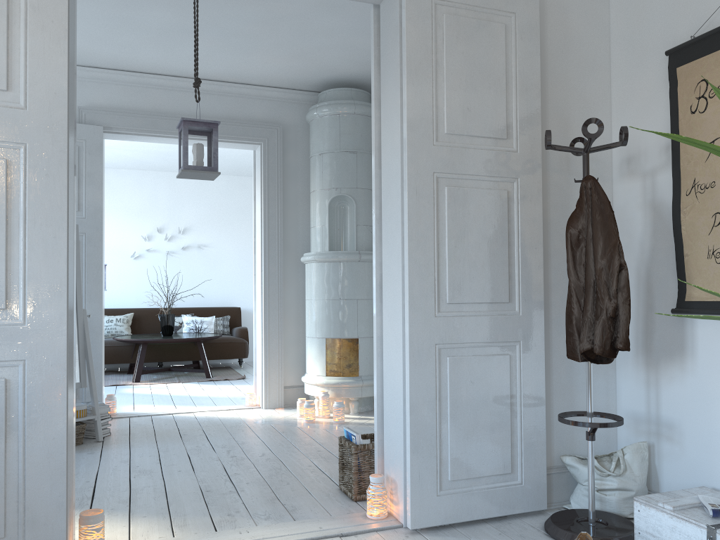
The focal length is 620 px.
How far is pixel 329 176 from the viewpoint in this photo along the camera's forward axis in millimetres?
5214

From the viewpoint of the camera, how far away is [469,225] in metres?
2.66

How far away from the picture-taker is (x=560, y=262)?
9.58 ft

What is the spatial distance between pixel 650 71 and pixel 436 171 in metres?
1.13

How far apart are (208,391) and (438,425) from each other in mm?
4366

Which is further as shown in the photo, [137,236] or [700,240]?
[137,236]

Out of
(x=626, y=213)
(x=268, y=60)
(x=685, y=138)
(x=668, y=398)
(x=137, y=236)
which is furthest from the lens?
(x=137, y=236)

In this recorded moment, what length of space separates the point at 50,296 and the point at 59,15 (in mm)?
960

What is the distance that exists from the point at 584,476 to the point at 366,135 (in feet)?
11.1

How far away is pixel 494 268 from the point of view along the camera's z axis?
8.86 feet

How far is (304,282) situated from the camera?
221 inches

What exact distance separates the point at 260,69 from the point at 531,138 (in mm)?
2962

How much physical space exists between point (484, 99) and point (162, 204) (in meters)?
7.18

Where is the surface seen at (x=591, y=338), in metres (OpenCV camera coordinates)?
(0.90, 0.22, 2.43)

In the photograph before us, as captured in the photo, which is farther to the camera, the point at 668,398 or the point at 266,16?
the point at 266,16

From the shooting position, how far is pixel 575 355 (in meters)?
2.51

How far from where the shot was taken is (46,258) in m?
2.09

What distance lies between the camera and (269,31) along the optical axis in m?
4.32

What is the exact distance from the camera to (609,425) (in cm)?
243

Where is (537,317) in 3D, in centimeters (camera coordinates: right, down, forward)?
(79, 16, 277)

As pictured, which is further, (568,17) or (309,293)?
(309,293)

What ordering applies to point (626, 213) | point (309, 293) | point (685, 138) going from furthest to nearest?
point (309, 293), point (626, 213), point (685, 138)

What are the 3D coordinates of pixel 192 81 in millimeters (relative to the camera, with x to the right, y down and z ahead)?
(-1406, -1679, 5228)
